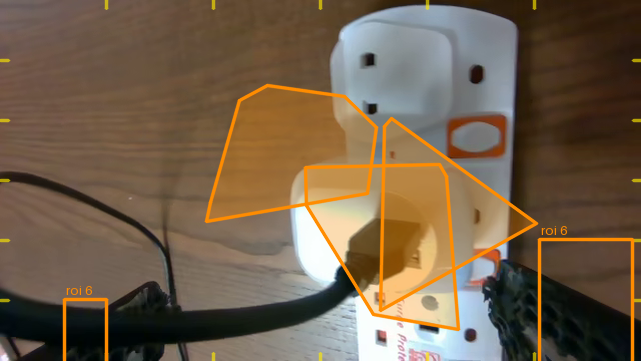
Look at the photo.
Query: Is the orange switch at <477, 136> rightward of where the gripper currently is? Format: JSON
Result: {"estimate": true}
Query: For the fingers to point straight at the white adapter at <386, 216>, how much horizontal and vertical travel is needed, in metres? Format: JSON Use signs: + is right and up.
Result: {"right_m": 0.023, "up_m": 0.015}
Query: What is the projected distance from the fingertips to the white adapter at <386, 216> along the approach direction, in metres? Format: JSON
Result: {"estimate_m": 0.022}
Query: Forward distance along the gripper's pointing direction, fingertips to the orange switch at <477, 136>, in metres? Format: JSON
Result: {"estimate_m": 0.049}
